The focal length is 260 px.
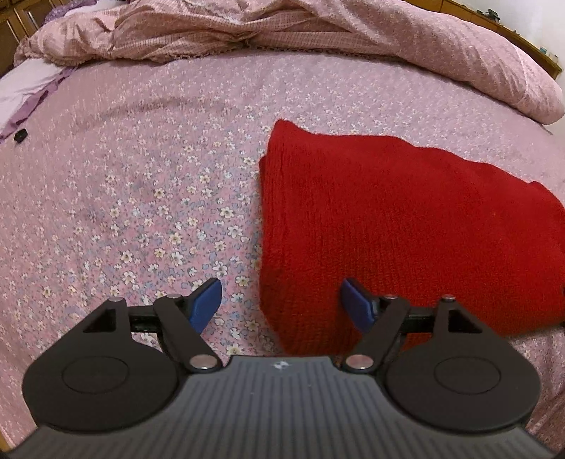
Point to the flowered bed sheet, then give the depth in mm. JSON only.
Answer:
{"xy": [141, 212], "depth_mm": 218}

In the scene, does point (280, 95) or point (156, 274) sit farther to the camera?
point (280, 95)

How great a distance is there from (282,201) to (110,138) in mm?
267

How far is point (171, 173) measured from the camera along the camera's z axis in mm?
248

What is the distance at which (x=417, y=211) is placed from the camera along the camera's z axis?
175mm

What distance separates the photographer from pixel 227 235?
0.697ft

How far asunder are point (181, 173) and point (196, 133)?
7.0cm

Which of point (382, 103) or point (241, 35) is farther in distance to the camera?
point (241, 35)

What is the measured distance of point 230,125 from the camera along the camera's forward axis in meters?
0.306

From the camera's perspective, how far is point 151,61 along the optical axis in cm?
44.5

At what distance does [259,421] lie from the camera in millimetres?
41

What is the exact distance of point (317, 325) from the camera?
0.141 m

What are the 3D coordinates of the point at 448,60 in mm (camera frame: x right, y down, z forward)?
(398, -387, 451)

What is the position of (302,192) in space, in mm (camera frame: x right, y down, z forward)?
(14, -21, 187)

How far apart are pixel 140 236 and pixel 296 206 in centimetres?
13.4

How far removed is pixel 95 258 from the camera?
186mm

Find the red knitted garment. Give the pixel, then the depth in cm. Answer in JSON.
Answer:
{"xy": [388, 219], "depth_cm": 17.1}

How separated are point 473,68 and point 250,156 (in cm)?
62.6

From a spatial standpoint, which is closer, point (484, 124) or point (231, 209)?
point (231, 209)

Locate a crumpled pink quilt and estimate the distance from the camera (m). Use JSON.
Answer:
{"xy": [318, 39], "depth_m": 0.452}
